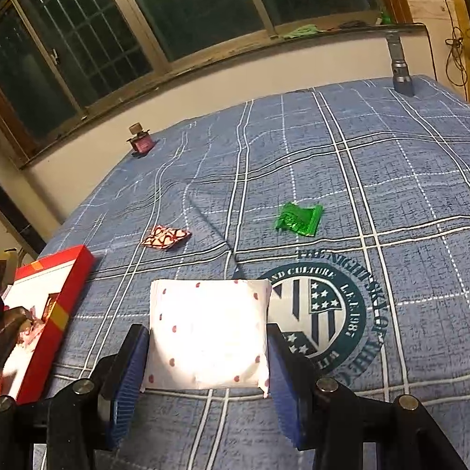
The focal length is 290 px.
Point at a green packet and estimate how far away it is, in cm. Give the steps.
Pixel: (298, 218)
Edge pixels: (278, 212), (319, 222)
Apparent size = sqrt((319 - 278)**2 + (222 - 212)**2) = 42 px
Actual size ~ 4.5 cm
Distance = focal length * actual size / apparent size = 290 * 4.5 / 42 = 31.1 cm
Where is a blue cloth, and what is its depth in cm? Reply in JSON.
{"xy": [429, 196], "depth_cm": 23.6}
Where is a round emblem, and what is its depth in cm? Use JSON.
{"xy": [326, 313], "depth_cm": 21.9}
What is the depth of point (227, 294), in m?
0.12
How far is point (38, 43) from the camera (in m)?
1.24
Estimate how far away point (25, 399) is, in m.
0.25
